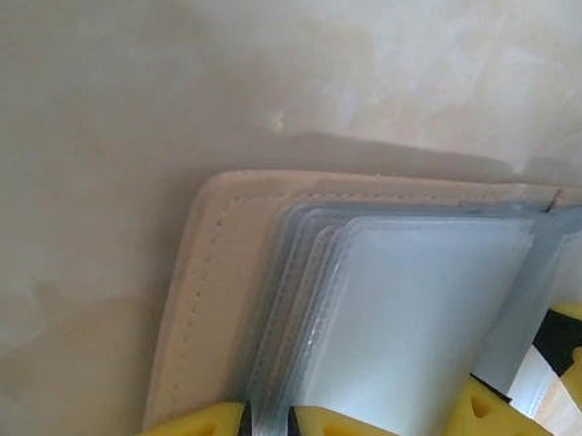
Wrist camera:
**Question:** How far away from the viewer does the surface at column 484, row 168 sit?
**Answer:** 11.4 centimetres

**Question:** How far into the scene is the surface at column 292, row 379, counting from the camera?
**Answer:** 9.6 centimetres

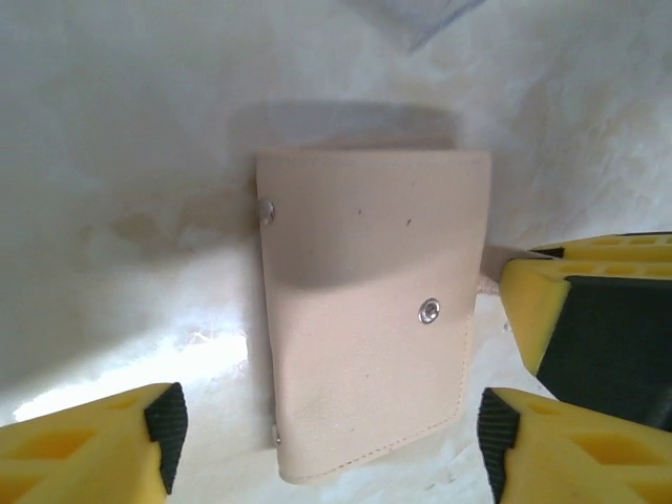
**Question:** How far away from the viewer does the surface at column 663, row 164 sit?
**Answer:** 24.0 centimetres

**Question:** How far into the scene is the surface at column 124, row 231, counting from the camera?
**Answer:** 10.2 centimetres

